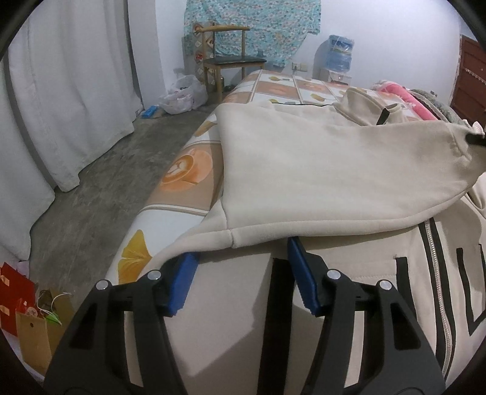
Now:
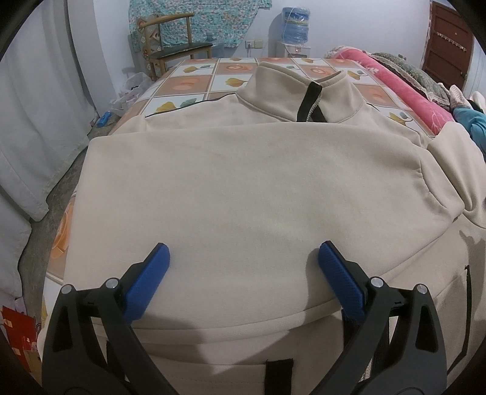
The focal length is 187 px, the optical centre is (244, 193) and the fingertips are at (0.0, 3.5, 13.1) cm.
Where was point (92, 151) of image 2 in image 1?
[232, 111]
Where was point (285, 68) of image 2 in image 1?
[369, 97]
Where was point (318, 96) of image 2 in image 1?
[386, 118]
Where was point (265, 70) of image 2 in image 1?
[356, 95]
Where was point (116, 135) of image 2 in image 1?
[252, 107]
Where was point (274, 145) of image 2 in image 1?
[374, 138]
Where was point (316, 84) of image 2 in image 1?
[386, 110]
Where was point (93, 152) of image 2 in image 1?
[233, 112]
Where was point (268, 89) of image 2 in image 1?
[357, 107]
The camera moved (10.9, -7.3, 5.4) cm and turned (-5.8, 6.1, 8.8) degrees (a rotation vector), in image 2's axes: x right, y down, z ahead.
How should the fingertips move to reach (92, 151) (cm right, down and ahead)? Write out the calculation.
Same point in image 1: (232, 111)
Lens distortion: too large to triangulate
Depth ~ 15.0 cm
Right of the camera ~ -16.5 cm
Down from the camera ~ -4.6 cm
From the fingertips = (right, down, depth) - fingertips = (-16.5, -4.6, 15.0) - (0.0, 3.5, 13.1) = (-16.5, -8.1, 1.9) cm
If I closed now, would that point be between the fingertips? no
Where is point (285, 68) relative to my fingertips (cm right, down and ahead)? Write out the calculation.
Same point in image 1: (369, 97)
Lens distortion: too large to triangulate
Depth ~ 17.8 cm
Right of the camera ~ 4.8 cm
Down from the camera ~ -14.5 cm
From the fingertips = (right, down, depth) - fingertips = (4.8, -14.5, 17.8) - (0.0, 3.5, 13.1) = (4.8, -18.0, 4.7) cm
If I closed now, would that point be between the fingertips? no
